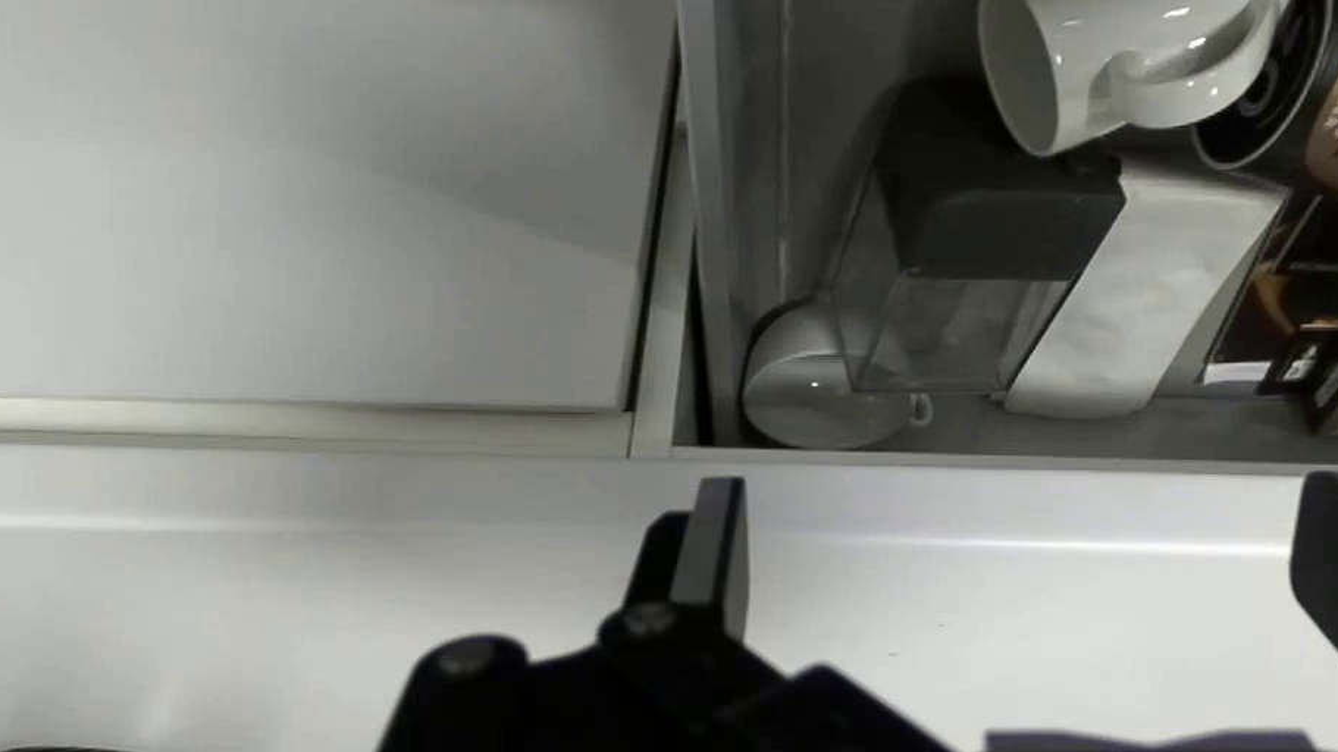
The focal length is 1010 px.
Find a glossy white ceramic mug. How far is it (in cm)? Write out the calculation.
Pixel: (1109, 28)
Edge pixels: (984, 70), (1285, 10)
Span in the image = √((1285 - 984)² + (70 - 10)²) = 307 px
True span ≈ 11.1 cm
Distance from the camera = focal length × true span / span in the image = 1010 × 11.1 / 307 = 36.5 cm
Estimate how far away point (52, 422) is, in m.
0.426
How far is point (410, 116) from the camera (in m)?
0.525
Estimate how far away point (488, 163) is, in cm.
51.1
